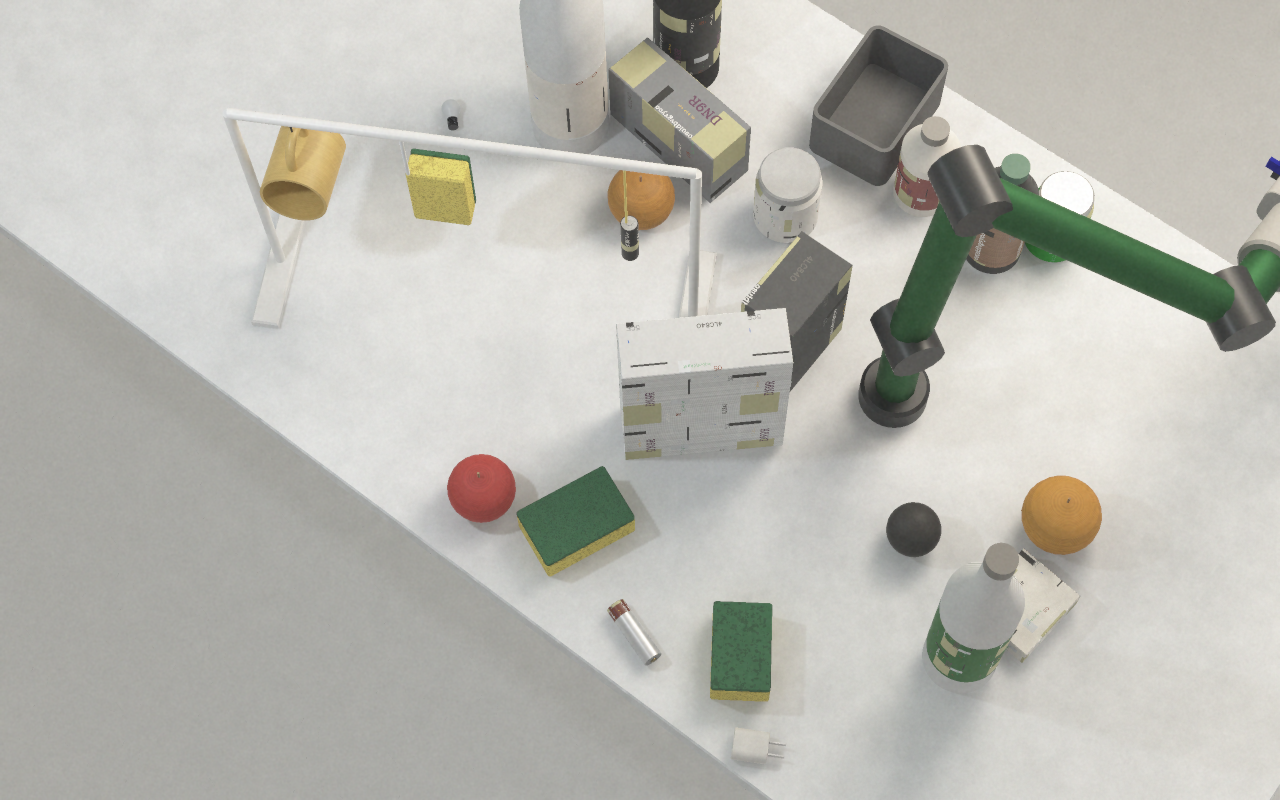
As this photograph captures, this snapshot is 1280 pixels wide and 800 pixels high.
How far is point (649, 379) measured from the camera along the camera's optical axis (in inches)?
80.92

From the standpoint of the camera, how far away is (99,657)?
3.065 metres

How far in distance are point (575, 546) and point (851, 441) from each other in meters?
0.322

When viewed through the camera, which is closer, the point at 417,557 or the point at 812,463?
the point at 812,463

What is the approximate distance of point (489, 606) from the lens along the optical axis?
308.9 cm

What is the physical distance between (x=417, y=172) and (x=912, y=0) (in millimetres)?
1617

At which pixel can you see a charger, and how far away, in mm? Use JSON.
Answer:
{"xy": [752, 746], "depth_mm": 2095}

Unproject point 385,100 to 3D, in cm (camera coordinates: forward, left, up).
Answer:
(242.4, 29.3, 34.5)

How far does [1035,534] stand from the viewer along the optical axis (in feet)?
7.054

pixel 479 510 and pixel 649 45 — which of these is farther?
pixel 649 45

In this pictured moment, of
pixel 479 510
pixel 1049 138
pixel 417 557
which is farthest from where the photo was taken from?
pixel 1049 138

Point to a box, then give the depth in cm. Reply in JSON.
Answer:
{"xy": [679, 118], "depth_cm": 229.8}

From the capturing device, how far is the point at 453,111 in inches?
94.29

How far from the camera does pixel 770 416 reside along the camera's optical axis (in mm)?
2169

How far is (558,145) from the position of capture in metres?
2.368

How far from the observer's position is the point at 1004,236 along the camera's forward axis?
224.4 cm

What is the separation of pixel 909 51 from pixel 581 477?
2.044 feet

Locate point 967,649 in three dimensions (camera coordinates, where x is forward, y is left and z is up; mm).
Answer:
(2002, -311, -237)

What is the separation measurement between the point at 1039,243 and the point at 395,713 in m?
1.461
